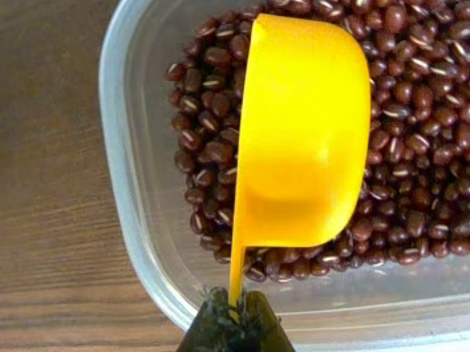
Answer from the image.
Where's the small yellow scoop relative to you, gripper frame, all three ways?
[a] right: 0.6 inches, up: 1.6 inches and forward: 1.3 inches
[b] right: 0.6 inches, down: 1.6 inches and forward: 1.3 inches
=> [a] right: 0.6 inches, up: 1.6 inches and forward: 1.3 inches
